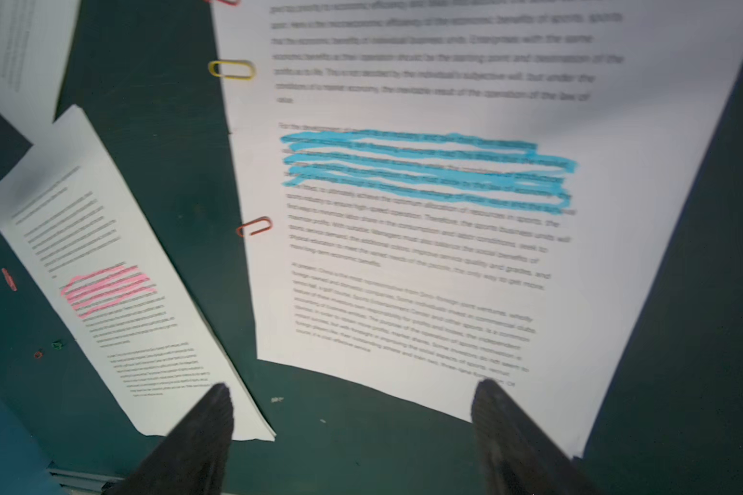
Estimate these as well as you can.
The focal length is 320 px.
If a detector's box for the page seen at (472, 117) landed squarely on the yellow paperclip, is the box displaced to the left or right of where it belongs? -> left
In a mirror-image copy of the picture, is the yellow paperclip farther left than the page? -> no
